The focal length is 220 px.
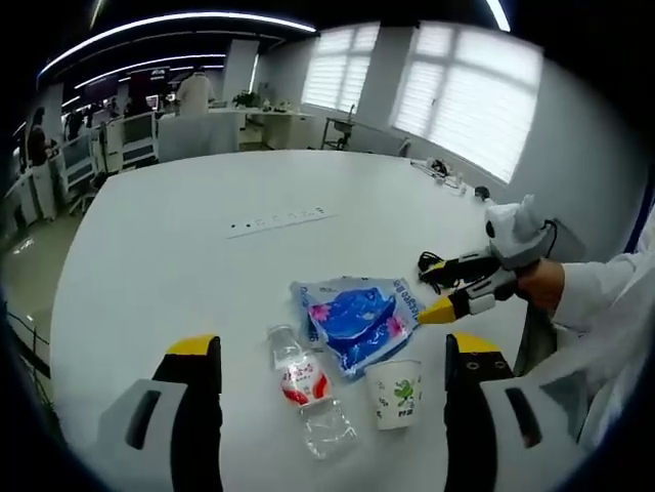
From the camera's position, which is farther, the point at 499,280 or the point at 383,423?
the point at 499,280

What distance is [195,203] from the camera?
1.541ft

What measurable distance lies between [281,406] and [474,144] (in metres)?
2.605

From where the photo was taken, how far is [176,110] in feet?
5.346

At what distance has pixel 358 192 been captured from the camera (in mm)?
737

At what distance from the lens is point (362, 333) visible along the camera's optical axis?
26.8 centimetres

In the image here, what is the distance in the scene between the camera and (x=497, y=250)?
0.209m

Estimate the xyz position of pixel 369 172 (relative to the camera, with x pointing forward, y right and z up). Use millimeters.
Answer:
(969, 170, 337)

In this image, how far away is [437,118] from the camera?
2.035 m

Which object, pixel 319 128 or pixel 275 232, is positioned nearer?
pixel 275 232

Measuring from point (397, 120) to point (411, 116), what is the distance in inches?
9.00

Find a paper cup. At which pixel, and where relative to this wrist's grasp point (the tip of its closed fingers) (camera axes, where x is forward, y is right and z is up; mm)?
[396, 392], offset (60, 69, -107)

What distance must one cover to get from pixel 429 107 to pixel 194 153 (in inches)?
99.74

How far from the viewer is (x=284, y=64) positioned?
3.952 metres

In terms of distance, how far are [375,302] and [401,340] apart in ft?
0.241

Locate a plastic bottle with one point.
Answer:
[304,390]

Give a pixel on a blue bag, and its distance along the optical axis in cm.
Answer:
(358, 320), 28.9 cm

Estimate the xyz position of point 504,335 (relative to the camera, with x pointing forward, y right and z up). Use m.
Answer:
(0.337, 0.379, -0.202)

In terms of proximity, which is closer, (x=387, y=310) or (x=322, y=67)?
(x=387, y=310)

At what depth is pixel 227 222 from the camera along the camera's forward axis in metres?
0.439
